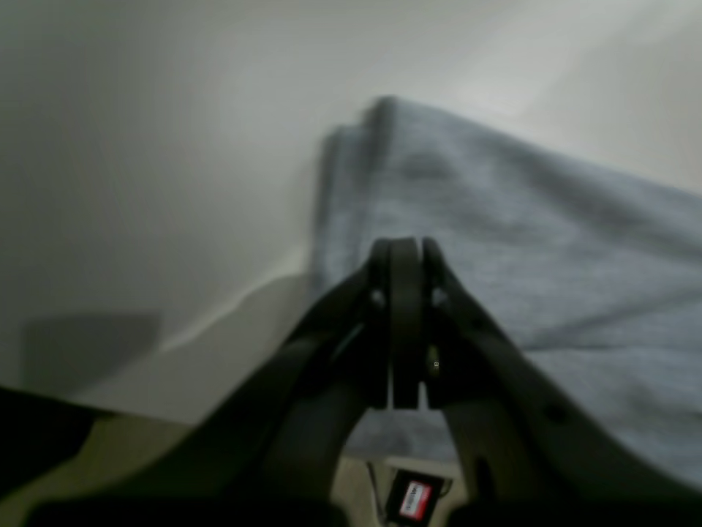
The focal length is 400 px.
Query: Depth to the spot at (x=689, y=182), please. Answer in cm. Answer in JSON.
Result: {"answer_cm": 17.6}
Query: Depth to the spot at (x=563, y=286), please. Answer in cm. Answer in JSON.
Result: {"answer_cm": 17.7}
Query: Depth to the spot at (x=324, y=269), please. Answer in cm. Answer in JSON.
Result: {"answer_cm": 17.5}
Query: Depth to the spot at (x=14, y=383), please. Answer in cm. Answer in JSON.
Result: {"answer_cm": 17.7}
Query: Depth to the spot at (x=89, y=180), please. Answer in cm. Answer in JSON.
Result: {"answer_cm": 17.5}
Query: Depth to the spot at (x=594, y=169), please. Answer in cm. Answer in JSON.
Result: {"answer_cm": 17.6}
